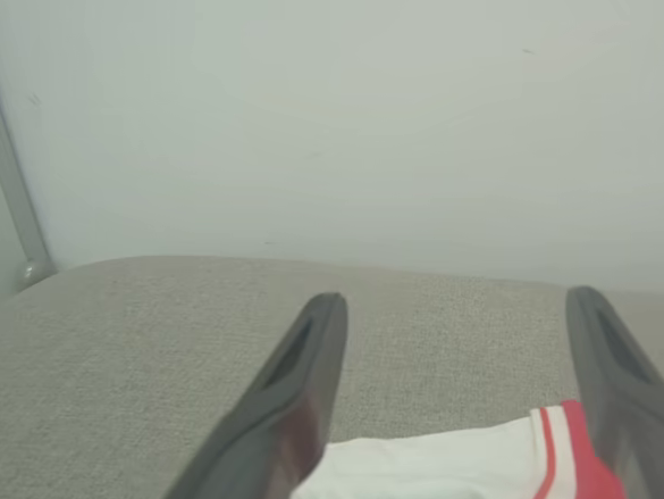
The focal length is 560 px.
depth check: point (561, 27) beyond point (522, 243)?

No

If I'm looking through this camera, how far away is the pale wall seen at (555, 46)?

~0.486 m

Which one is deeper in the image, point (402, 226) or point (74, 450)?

Point (402, 226)

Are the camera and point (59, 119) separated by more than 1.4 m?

No

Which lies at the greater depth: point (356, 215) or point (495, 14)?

Point (356, 215)

